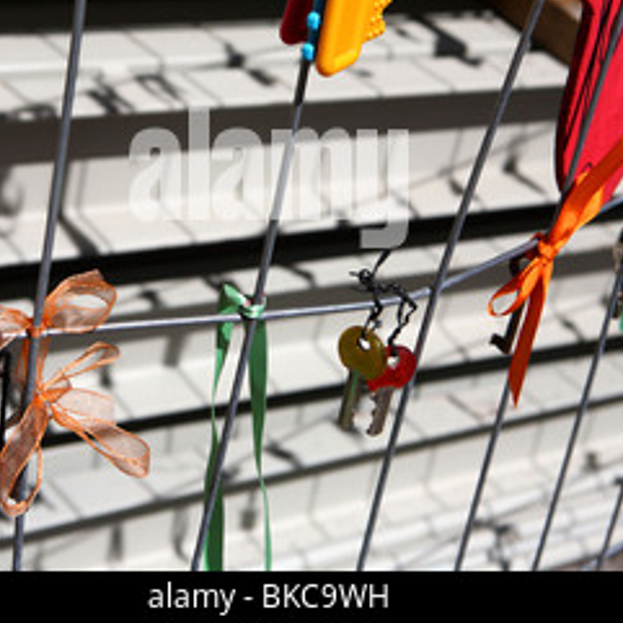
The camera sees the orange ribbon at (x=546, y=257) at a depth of 1.09 meters.
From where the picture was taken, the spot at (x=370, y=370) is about 1.02 meters away.
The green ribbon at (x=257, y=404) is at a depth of 1.00 meters.
